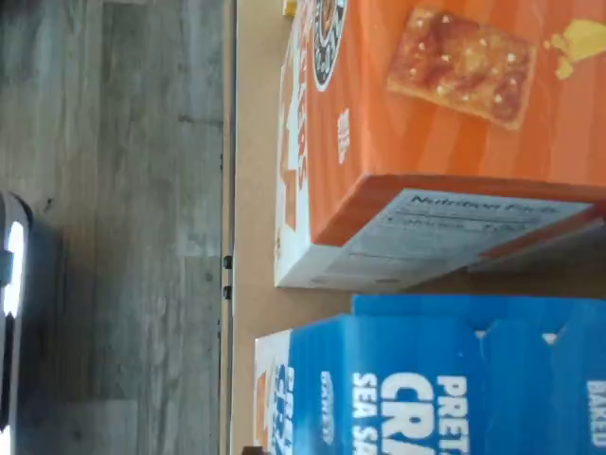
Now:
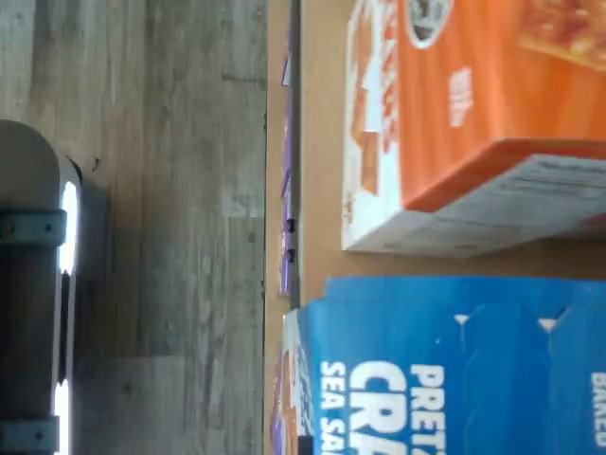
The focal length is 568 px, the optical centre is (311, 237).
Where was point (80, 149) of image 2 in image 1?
[32, 189]
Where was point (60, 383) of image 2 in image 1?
[1, 430]
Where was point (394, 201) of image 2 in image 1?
[306, 236]
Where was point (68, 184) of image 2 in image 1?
[15, 224]
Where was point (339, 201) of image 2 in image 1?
[272, 237]
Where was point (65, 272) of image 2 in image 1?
[10, 314]
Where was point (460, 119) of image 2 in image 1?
[343, 157]
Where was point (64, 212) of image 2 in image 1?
[11, 254]
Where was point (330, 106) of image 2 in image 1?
[264, 146]
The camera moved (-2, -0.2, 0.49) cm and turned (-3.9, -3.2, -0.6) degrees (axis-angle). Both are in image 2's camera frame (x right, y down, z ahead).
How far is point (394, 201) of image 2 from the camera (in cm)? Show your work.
In image 1: (306, 236)
Lens distortion: small
Without the rotation = (306, 236) rotated by (3.9, 3.2, 0.6) degrees = (338, 197)
Shift in x = 338 - 394 = -56 px
Pixels from centre = 338 - 311 = 27 px
Depth = (focal length * move right - pixels from centre * move ahead) / shift = (568 * (-2) - 27 * 0.49) / (-56) = (-1136 - 13.23) / (-56) = -1149.23 / (-56) = 20.5 cm
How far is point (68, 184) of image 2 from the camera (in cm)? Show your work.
In image 1: (15, 224)
Lens distortion: small
Without the rotation = (15, 224) rotated by (3.9, 3.2, 0.6) degrees = (54, 183)
Shift in x = 54 - 68 = -14 px
Pixels from centre = 54 - 311 = -257 px
Depth = (focal length * move right - pixels from centre * move ahead) / shift = (568 * (-2) - (-257) * 0.49) / (-14) = (-1136 - (-125.93)) / (-14) = -1010.07 / (-14) = 72.1 cm
